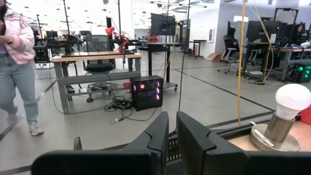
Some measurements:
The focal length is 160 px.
**Question:** Would a 4 inches advance of the TCP along its approach vector fall short of the bulb at pixel x=289, y=109? Write 1 for yes and 0 for no.
**Answer:** 1

**Question:** Must the jaws be moved left so they line up with the bulb at pixel x=289, y=109? Write 1 for yes and 0 for no.
**Answer:** 0

